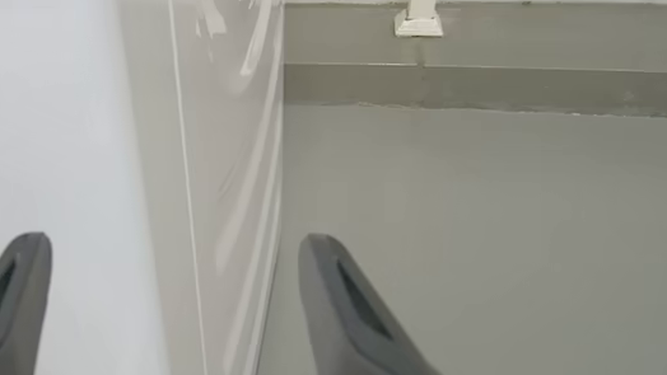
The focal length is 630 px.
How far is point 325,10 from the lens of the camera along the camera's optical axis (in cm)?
126.7

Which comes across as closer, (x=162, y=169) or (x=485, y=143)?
(x=162, y=169)

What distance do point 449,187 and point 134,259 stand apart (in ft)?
2.417

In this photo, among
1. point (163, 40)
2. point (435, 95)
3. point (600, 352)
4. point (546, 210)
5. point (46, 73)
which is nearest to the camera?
point (46, 73)

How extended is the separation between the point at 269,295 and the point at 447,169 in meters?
0.369

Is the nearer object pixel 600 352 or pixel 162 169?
pixel 162 169

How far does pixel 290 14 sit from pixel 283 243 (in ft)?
2.016

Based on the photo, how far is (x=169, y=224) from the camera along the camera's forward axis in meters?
0.239

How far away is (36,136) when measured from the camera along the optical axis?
0.190 m

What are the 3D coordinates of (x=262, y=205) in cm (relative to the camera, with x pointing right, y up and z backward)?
(-6.4, -1.6, -57.5)

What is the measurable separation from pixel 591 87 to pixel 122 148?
0.997m

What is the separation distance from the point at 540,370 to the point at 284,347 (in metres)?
0.244

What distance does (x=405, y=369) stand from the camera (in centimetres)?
7.8

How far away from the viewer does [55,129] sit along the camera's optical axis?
0.617ft

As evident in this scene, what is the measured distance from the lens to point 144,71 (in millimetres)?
194

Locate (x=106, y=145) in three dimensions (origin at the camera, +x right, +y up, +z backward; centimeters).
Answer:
(-7.2, 1.4, -19.2)

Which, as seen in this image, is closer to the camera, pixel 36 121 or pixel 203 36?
pixel 36 121

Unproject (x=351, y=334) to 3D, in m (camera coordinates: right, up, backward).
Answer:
(0.002, -0.019, -0.084)

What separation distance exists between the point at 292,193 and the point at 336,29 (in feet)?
1.400

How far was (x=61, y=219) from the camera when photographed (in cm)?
21.0

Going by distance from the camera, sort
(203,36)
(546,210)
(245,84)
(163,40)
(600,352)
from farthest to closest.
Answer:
1. (546,210)
2. (600,352)
3. (245,84)
4. (203,36)
5. (163,40)

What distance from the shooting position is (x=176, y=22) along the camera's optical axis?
22.4cm

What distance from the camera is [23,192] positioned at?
0.204m
